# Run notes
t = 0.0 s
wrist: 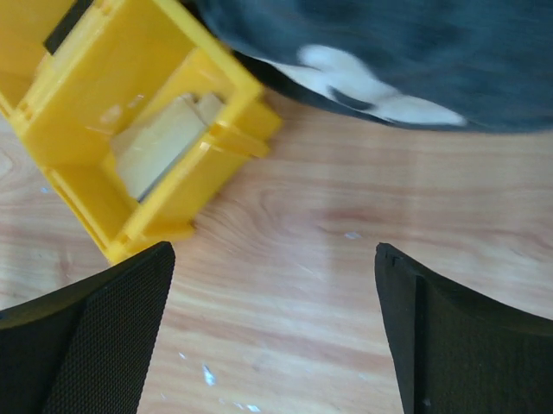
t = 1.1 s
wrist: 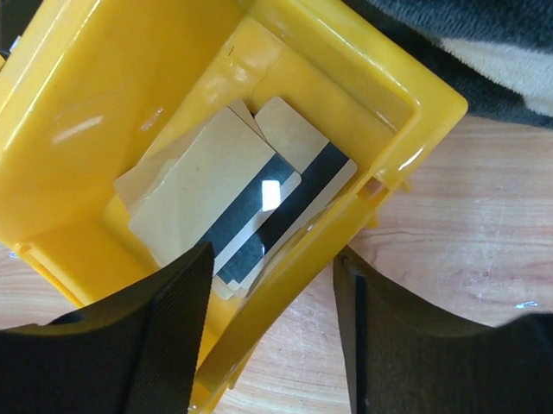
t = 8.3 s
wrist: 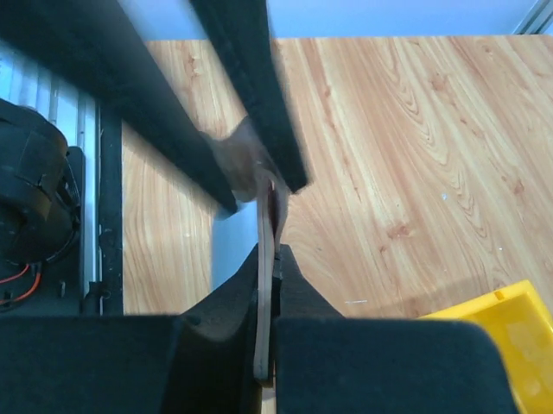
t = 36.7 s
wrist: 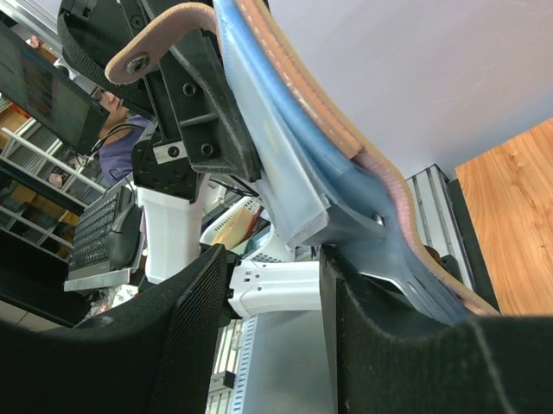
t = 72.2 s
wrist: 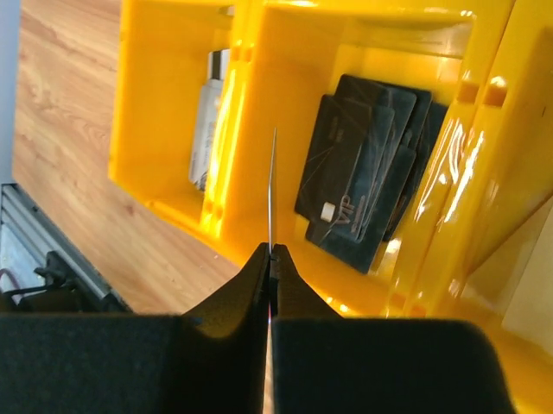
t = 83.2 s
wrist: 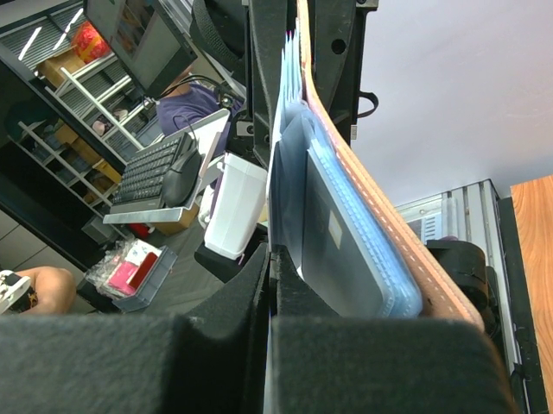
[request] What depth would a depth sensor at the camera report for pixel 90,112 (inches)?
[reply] 161.7 in.
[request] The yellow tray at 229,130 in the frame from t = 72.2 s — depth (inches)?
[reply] 8.1 in.
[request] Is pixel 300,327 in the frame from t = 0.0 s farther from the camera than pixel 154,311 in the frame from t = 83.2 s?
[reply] No.
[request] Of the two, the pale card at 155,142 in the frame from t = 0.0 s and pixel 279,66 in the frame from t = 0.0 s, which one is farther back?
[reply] The pale card at 155,142 in the frame from t = 0.0 s.
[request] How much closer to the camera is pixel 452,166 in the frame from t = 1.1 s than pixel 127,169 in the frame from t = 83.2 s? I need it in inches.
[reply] 27.1 in.
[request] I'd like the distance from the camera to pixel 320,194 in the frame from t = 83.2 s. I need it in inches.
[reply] 4.6 in.
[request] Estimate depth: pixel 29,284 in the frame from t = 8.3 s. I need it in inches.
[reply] 12.8 in.
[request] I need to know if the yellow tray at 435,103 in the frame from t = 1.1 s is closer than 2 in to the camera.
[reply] No.
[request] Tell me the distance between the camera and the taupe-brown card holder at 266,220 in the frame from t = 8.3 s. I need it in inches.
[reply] 4.1 in.
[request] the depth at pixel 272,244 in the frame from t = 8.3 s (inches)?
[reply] 4.1 in.
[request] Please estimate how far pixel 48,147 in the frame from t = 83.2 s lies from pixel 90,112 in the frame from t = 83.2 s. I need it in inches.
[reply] 25.3 in.
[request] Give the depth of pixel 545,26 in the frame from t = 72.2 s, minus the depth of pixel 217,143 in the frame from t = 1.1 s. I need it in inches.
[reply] -2.9 in.
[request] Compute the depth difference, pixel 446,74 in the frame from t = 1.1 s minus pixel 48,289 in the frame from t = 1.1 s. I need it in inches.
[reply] -3.6 in.
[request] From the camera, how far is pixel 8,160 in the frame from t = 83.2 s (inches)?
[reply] 151.1 in.
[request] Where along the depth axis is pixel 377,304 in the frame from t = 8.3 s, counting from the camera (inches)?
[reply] 14.0 in.
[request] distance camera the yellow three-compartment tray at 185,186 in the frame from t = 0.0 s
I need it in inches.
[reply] 9.2 in.
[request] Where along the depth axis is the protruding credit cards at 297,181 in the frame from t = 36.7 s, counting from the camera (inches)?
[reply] 4.2 in.
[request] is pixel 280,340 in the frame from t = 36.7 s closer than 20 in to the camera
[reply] No.
